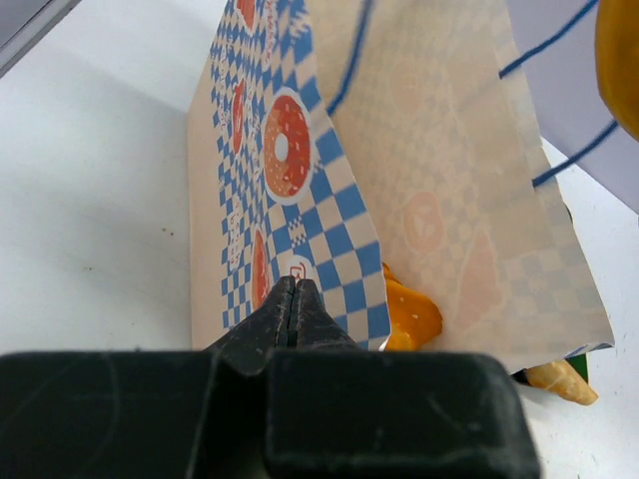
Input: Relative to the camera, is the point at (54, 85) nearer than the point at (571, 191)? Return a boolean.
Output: True
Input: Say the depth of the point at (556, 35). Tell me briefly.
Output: Around 563 millimetres.
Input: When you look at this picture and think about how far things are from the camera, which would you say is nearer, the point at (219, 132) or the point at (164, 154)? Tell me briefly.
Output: The point at (219, 132).
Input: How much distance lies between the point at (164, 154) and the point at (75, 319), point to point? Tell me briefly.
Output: Approximately 182 millimetres.
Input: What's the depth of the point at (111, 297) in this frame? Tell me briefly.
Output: I'd say 353 millimetres.
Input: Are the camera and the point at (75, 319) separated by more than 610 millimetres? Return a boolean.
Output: False
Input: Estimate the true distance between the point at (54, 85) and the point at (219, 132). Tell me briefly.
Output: They're about 199 millimetres apart.
